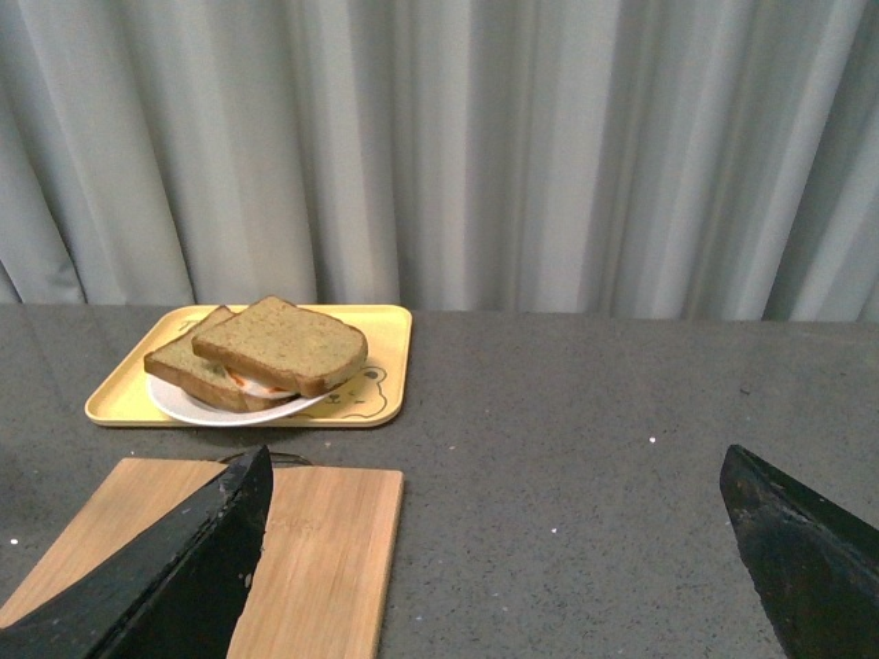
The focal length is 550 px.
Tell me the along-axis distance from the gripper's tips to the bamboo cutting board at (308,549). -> Around 17.7cm.
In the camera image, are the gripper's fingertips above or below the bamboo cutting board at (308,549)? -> Above.
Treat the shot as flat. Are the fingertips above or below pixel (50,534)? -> Above.
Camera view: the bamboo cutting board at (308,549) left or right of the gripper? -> Left.
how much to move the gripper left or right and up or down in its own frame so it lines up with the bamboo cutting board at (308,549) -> 10.0cm left, 24.8cm down.
